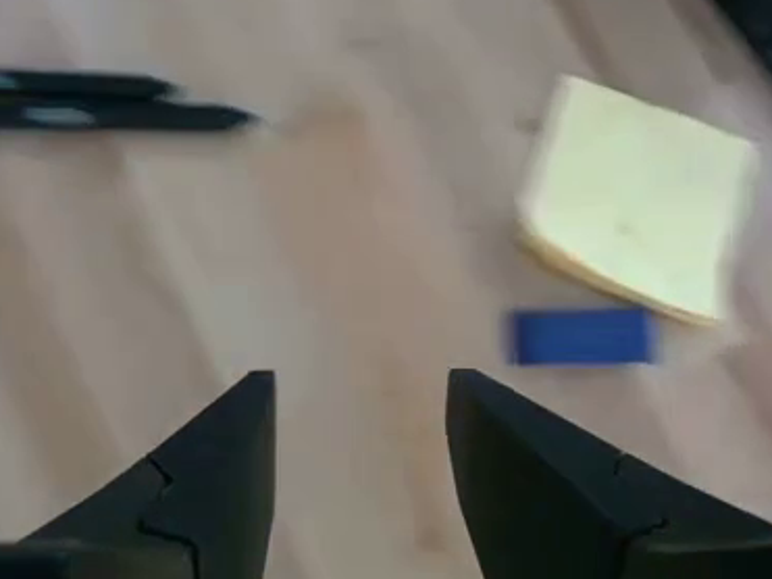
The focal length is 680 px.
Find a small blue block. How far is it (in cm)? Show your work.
Location: (560, 336)
Edges: (512, 337), (654, 337)
Size in pixels = 654 - 512 = 142 px
Physical size ≈ 4.9 cm
Depth = focal length · physical size / size in pixels = 680 · 4.9 / 142 = 23.5 cm
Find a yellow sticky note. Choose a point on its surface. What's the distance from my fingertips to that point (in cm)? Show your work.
Where the fingertips would meet: pixel (374, 405), depth ≈ 10.9 cm
Yellow sticky note: pixel (635, 196), depth ≈ 24.8 cm
Ahead = object depth - fingertip depth = 24.8 - 10.9 = 13.9 cm
Right of the fingertips ≈ 10.9 cm
Down from the fingertips ≈ -5.3 cm
Straight-line distance = √(ahead² + right² + down²) = √(13.9² + 10.9² + (-5.3)²) = 18.4 cm
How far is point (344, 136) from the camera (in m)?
0.254
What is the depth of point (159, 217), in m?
0.248
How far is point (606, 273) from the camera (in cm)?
23.6
